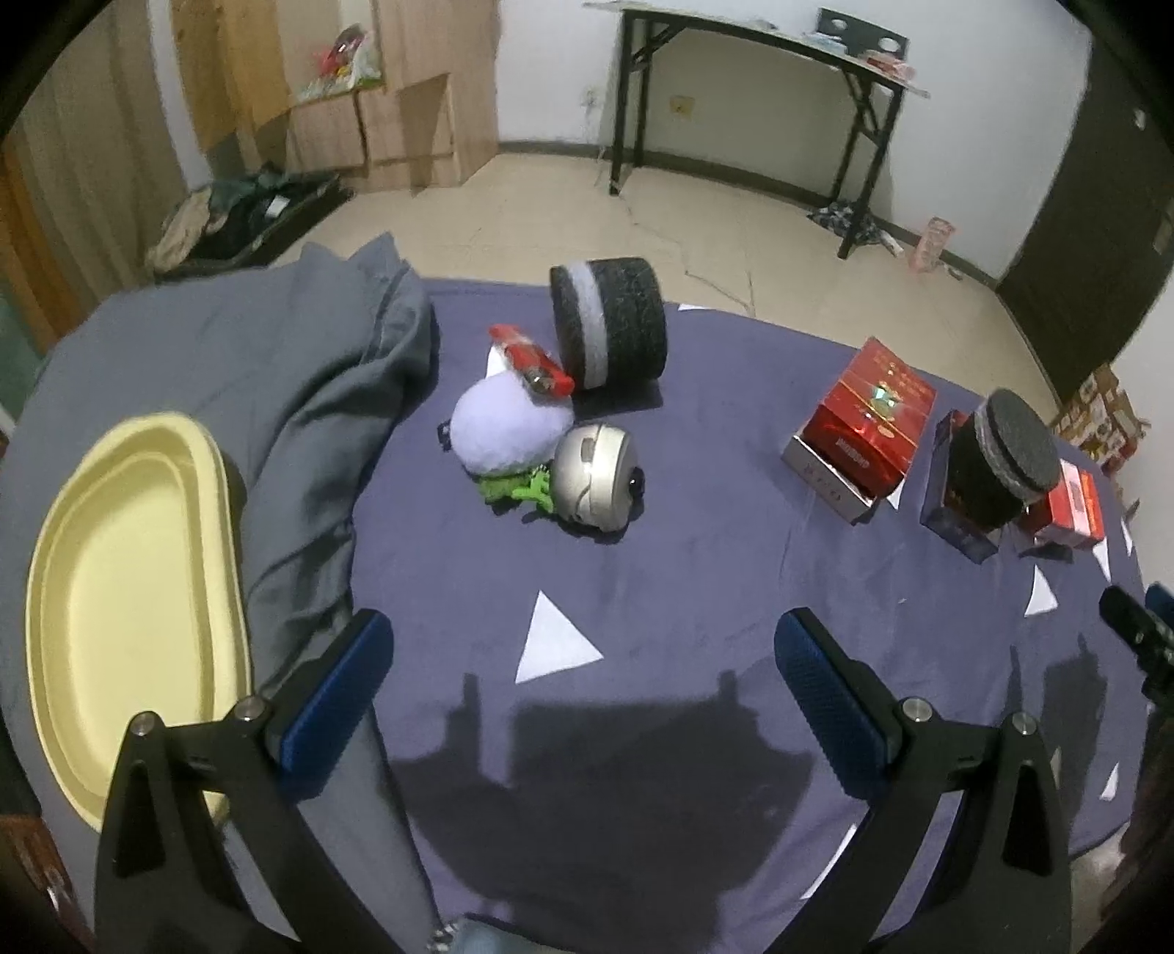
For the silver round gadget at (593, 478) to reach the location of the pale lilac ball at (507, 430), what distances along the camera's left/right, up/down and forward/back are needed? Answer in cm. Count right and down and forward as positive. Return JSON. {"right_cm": -3.9, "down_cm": -2.3, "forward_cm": 2.2}
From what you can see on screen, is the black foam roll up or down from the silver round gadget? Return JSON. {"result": "up"}
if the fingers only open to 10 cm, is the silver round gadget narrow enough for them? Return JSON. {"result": true}
